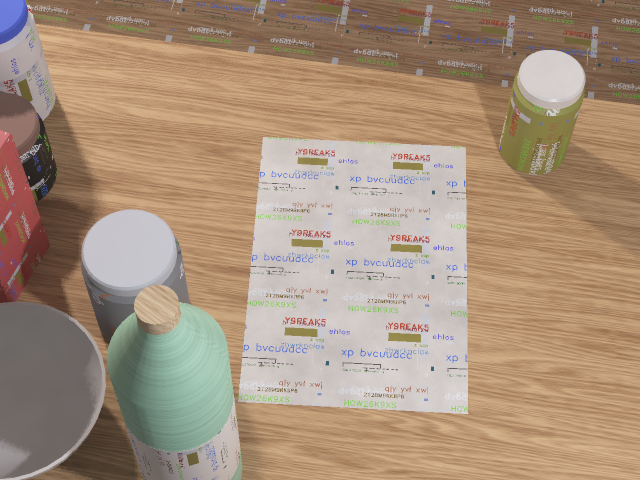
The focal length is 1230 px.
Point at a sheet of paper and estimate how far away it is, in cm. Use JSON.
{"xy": [358, 277], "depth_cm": 119.5}
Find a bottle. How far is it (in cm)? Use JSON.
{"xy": [175, 390], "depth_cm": 86.4}
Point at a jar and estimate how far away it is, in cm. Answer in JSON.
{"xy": [542, 111], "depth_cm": 116.7}
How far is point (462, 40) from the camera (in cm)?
227.8
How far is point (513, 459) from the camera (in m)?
1.10
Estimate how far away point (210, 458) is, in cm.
97.3
